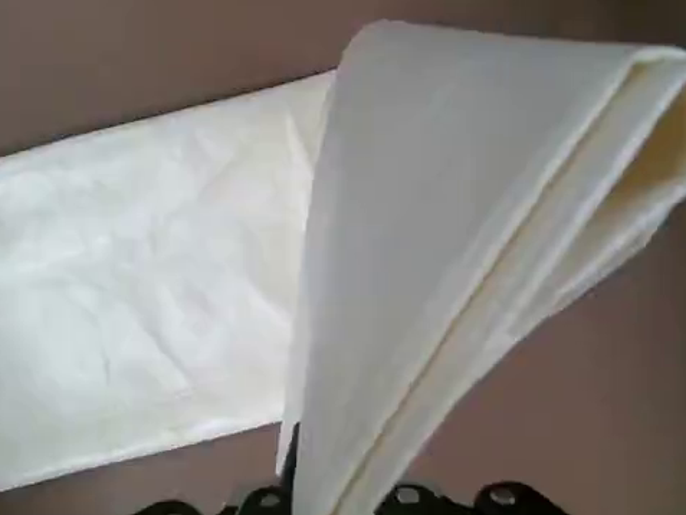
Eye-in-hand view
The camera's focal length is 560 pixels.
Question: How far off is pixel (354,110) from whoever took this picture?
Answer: Approximately 23.2 cm

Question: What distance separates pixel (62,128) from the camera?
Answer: Approximately 40.4 cm

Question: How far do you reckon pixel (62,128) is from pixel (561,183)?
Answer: Approximately 37.8 cm

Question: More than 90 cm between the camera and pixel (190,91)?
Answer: No

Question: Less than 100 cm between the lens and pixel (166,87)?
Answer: Yes

